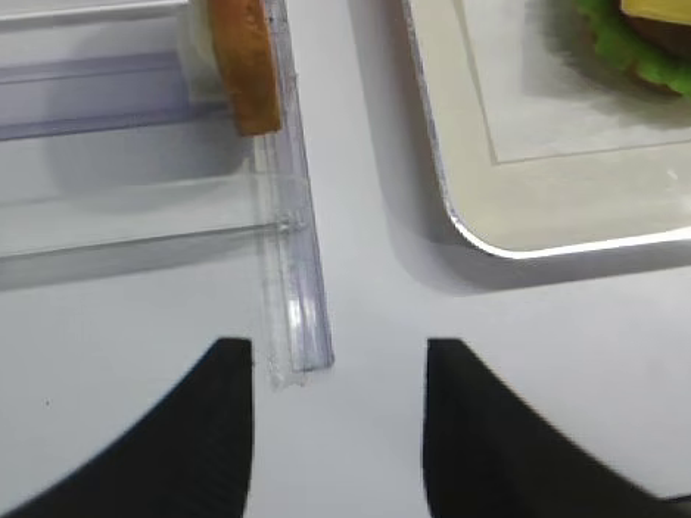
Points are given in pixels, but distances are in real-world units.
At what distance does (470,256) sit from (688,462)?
4.65 inches

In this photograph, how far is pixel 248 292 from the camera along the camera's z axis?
1.011 ft

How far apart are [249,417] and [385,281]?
0.197 metres

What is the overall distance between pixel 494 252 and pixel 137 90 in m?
0.178

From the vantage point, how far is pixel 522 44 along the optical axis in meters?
0.345

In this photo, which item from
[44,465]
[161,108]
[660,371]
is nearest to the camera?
[44,465]

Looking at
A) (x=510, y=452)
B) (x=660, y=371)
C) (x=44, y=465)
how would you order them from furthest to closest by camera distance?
(x=660, y=371) > (x=44, y=465) > (x=510, y=452)

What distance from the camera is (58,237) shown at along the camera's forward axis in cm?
31.1

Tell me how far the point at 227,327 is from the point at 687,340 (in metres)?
0.194

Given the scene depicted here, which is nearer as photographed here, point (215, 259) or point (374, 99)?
point (215, 259)

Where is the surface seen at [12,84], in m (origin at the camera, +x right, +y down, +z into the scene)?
(-0.154, -0.081, 0.330)

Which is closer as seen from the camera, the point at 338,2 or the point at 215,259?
the point at 215,259

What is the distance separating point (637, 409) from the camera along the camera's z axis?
0.991 ft

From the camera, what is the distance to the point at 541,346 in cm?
30.8

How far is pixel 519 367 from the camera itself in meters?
0.305

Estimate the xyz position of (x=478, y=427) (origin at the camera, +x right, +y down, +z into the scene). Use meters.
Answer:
(0.016, 0.020, 0.089)

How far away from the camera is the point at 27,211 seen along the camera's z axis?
0.314 m

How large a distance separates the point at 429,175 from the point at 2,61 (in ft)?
0.675

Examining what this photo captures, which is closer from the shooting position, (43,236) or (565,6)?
(43,236)

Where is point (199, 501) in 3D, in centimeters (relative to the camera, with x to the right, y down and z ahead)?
(-1.6, 2.6, 8.0)

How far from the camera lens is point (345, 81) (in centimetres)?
33.8

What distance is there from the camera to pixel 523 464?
0.080 m

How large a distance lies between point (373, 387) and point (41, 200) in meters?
0.165
